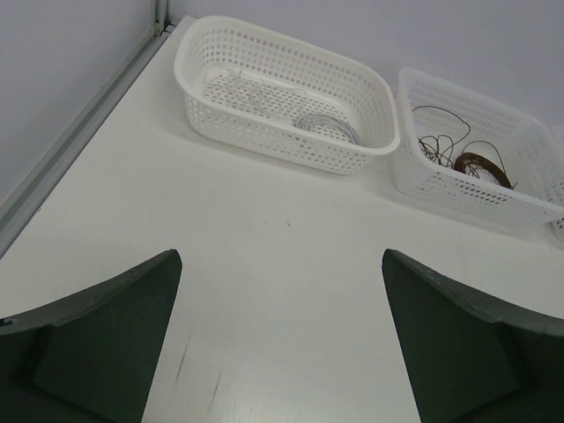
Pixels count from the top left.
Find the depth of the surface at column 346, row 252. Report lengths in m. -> 0.496m
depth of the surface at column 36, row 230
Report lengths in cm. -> 39.1cm
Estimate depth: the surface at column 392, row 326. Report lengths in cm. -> 45.1cm
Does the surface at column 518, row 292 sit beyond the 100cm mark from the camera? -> no
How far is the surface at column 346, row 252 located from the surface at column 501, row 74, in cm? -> 51.9cm
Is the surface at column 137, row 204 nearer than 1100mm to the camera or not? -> yes
